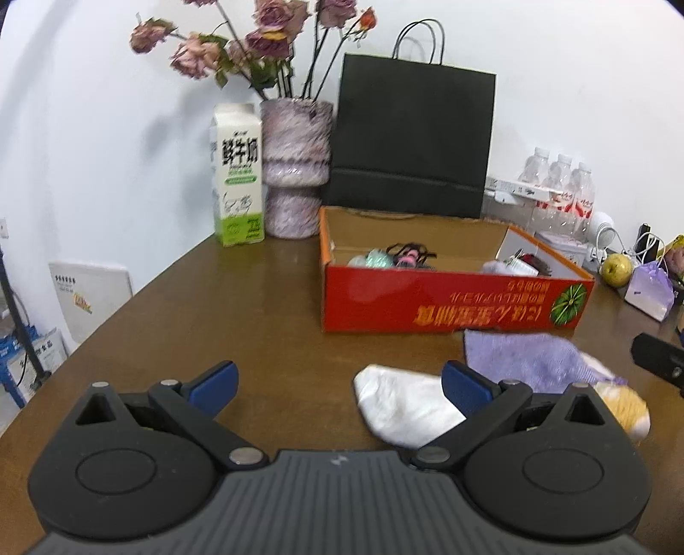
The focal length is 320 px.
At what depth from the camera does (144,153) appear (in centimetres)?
60.0

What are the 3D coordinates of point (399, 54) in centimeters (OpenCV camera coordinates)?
(11.2, -43.9, 48.4)

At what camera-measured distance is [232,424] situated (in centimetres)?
19.5

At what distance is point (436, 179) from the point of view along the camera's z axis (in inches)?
18.88

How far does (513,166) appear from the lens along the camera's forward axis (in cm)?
55.5

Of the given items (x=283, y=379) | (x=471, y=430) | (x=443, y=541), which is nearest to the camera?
(x=443, y=541)

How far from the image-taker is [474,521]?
0.04 metres

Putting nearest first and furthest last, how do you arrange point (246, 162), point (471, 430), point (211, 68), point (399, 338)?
point (471, 430), point (399, 338), point (211, 68), point (246, 162)

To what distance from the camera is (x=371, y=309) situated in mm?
289

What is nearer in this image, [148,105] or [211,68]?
[211,68]

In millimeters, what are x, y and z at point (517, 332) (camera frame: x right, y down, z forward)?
(197, 54, 313)

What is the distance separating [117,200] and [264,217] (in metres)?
0.46

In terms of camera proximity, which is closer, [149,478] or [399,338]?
[149,478]

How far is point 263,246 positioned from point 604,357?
0.51 meters

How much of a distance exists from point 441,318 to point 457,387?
18.4 cm

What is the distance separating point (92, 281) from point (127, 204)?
30.7 centimetres

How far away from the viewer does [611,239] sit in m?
0.52

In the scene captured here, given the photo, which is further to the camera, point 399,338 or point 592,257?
point 592,257

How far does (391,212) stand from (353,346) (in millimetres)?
285

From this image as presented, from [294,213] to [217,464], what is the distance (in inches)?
19.60

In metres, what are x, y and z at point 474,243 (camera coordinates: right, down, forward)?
(0.227, -0.069, 0.506)

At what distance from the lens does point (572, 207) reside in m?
0.52

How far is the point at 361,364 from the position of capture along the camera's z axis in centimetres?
26.4
